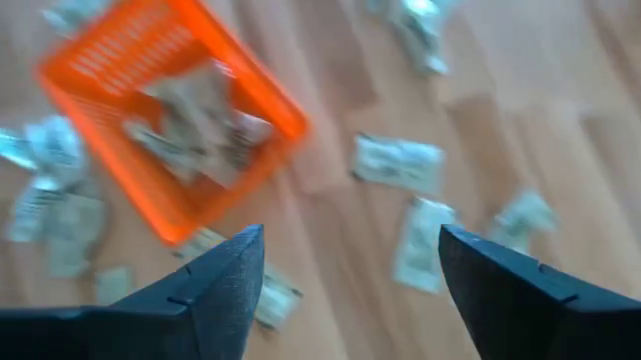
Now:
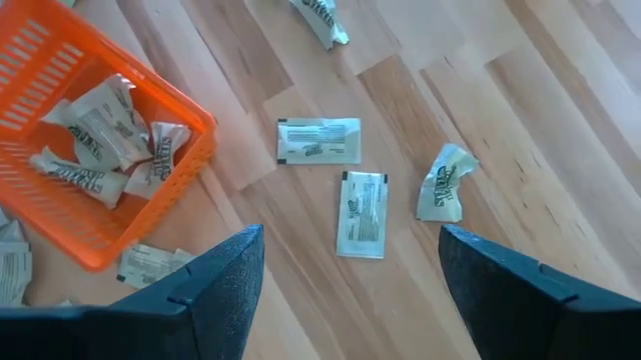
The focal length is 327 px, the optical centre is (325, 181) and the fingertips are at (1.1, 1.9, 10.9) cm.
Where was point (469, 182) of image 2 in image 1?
[543, 237]
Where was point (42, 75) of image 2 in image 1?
[150, 50]
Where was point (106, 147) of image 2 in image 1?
[192, 127]
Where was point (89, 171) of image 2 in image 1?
[172, 146]
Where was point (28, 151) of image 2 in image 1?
[121, 116]
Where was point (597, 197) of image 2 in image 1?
out of view
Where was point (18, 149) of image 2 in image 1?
[114, 113]
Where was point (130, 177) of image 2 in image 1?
[207, 160]
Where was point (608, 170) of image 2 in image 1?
out of view
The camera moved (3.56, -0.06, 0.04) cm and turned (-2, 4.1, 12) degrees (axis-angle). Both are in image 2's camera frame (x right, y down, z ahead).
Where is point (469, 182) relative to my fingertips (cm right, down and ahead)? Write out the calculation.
Same point in image 1: (543, 237)
Lens distortion: small
With the camera's turn undone = (543, 237) rotated by (2, -4.1, -12) degrees = (516, 181)
Shift in x = 516 - 469 = 47 px
Pixels from centre = 516 - 325 = 191 px
Depth = (focal length · move right - pixels from centre · move ahead) / shift = (327 · 3.56 - 191 · 0.04) / 47 = (1164.12 - 7.64) / 47 = 1156.48 / 47 = 24.6 cm
Right of the camera = (x - centre x) · depth / focal length = (469 - 325) · 24.6 / 327 = 10.8 cm
Down from the camera = (y - centre y) · depth / focal length = (182 - 181) · 24.6 / 327 = 0.1 cm
From the fingertips = (right, down, depth) - fingertips = (10.8, 0.1, 24.6) - (1.1, 1.9, 10.9) = (9.7, -1.8, 13.7) cm
Is that point where the fingertips would close? no
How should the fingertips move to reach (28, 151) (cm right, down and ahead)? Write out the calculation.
Same point in image 1: (121, 116)
Lens distortion: small
With the camera's turn undone = (121, 116) rotated by (2, -4.1, -12) degrees = (75, 150)
Shift in x = 75 - 28 = 47 px
Pixels from centre = 75 - 325 = -250 px
Depth = (focal length · move right - pixels from centre · move ahead) / shift = (327 · 3.56 - (-250) · 0.04) / 47 = (1164.12 - (-10)) / 47 = 1174.12 / 47 = 25.0 cm
Right of the camera ≈ -23.1 cm
Down from the camera ≈ -2.3 cm
From the fingertips = (right, down, depth) - fingertips = (-23.1, -2.3, 25.0) - (1.1, 1.9, 10.9) = (-24.2, -4.2, 14.1) cm
Is that point where the fingertips would close? no
